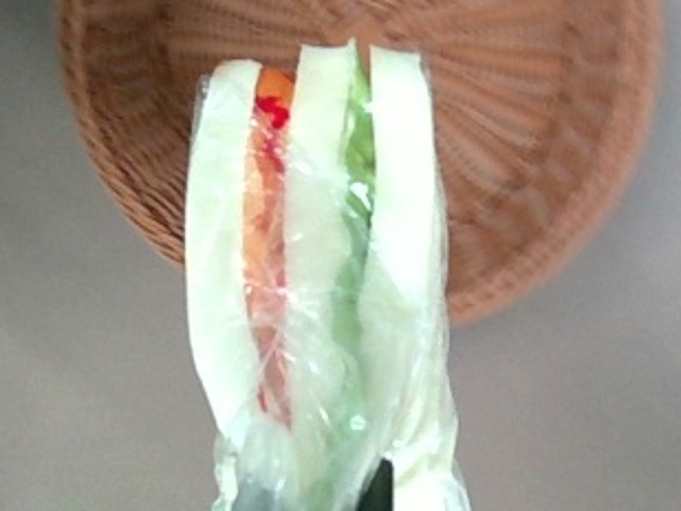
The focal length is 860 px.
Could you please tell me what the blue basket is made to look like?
The basket is actually brown rather than blue, and it has a woven look.

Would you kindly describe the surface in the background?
It is a plain, greyish surface.

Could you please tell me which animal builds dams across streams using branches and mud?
Beavers build dams across streams using branches and mud.

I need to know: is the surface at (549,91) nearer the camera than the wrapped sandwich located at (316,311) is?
No.

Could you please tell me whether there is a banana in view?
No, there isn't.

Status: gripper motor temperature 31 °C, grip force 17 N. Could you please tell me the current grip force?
17 N

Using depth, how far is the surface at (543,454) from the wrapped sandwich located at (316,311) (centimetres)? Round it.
Estimated: 41 cm.

